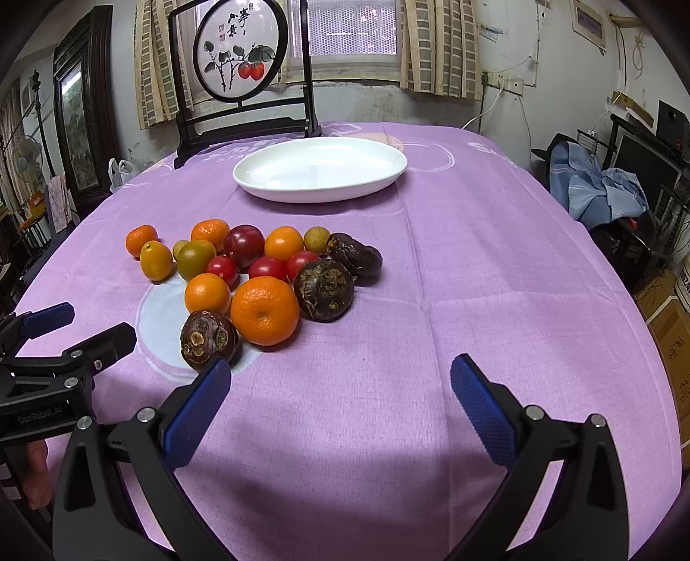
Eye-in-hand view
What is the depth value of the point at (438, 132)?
531mm
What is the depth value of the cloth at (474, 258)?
225mm
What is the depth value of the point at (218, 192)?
358mm
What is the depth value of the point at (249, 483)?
106mm
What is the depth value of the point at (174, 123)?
1016mm
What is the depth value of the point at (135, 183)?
448mm
